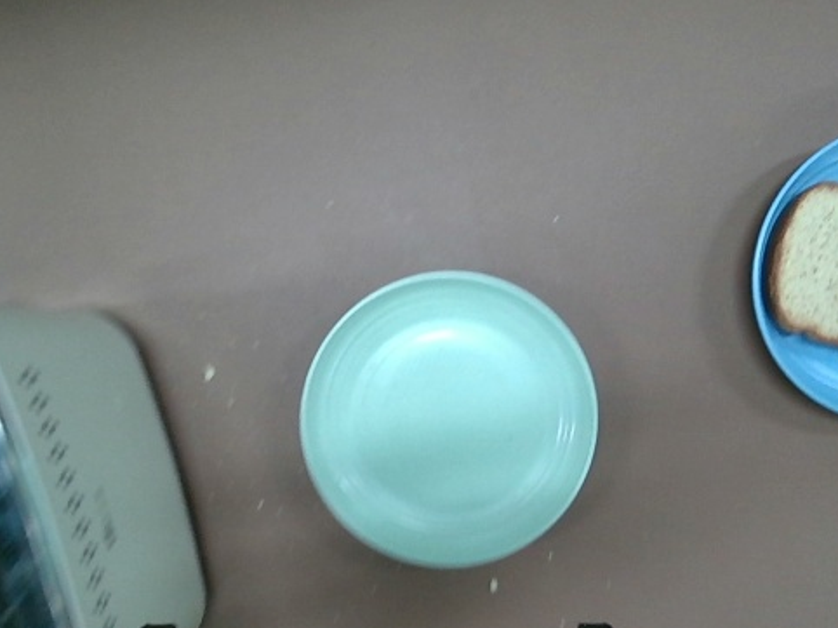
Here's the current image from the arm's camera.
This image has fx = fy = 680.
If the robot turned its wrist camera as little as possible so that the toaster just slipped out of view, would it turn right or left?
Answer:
Right
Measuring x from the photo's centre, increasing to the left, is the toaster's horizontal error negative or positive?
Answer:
Positive
